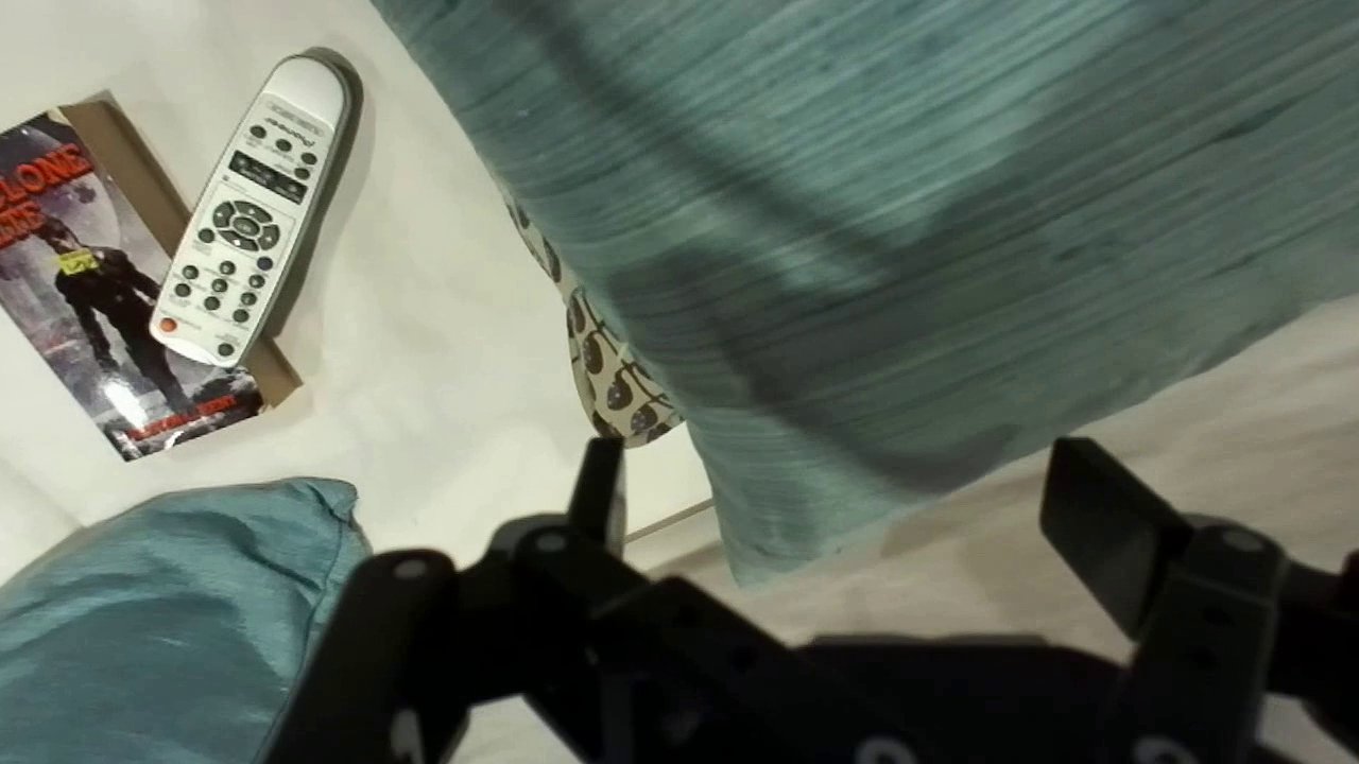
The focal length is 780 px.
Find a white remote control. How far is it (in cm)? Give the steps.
Pixel: (255, 212)
Opposite edges: (197, 361), (326, 61)
Span in pixels = √((326 − 197)² + (361 − 61)²) = 327 px
Actual span ≈ 16.7 cm
Depth = focal length × actual span ÷ span in pixels = 780 × 16.7 ÷ 327 = 39.8 cm
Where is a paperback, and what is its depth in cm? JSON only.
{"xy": [117, 297], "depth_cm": 40.6}
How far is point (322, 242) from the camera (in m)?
0.412
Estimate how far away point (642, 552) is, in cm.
46.9
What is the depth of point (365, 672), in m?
0.088
